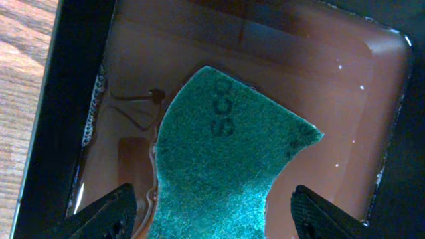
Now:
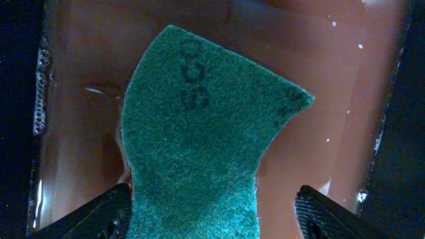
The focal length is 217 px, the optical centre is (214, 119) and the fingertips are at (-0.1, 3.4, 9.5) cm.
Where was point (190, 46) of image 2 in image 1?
[223, 85]
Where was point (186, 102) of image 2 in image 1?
[214, 130]
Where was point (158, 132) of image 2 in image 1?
[188, 153]
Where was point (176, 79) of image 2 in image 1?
[208, 111]
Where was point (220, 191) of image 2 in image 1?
[235, 209]
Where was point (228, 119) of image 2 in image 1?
[248, 147]
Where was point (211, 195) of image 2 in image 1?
[227, 212]
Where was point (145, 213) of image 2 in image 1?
[167, 223]
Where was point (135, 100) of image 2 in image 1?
[171, 124]
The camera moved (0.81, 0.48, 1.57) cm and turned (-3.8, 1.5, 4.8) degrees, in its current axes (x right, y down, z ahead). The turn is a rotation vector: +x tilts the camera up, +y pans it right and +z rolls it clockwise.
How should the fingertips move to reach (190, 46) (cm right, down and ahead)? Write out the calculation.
Same point in image 1: (223, 85)
Lens distortion: small
Corrected for the turn = (223, 85) rotated by (3.8, -1.5, -4.8) degrees = (214, 70)
Parallax in x = 214 - 190 = 24 px
Pixels from centre = 214 - 214 = 0 px
Depth = (focal length × move right - pixels from centre × move ahead) / parallax = (217 × 0.81 - 0 × 1.57) / 24 = (175.77 - 0) / 24 = 175.77 / 24 = 7.3 cm
Right of the camera = (x - centre x) × depth / focal length = (190 - 214) × 7.3 / 217 = -0.8 cm
Down from the camera = (y - centre y) × depth / focal length = (46 - 119) × 7.3 / 217 = -2.5 cm
Offset = (right, down, depth) - fingertips = (-0.8, -2.5, 7.3) - (-0.1, 3.4, 9.5) = (-0.7, -5.9, -2.2) cm
If I closed now, would that point be between the fingertips? no
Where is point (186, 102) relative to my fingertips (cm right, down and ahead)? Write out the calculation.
Same point in image 1: (214, 130)
Lens distortion: small
Corrected for the turn = (214, 130) rotated by (3.8, -1.5, -4.8) degrees = (209, 116)
Parallax in x = 209 - 186 = 23 px
Pixels from centre = 209 - 214 = -5 px
Depth = (focal length × move right - pixels from centre × move ahead) / parallax = (217 × 0.81 - (-5) × 1.57) / 23 = (175.77 - (-7.85)) / 23 = 183.62 / 23 = 8.0 cm
Right of the camera = (x - centre x) × depth / focal length = (186 - 214) × 8.0 / 217 = -1.0 cm
Down from the camera = (y - centre y) × depth / focal length = (102 - 119) × 8.0 / 217 = -0.6 cm
Offset = (right, down, depth) - fingertips = (-1.0, -0.6, 8.0) - (-0.1, 3.4, 9.5) = (-0.9, -4.0, -1.5) cm
If I closed now, would that point be between the fingertips? no
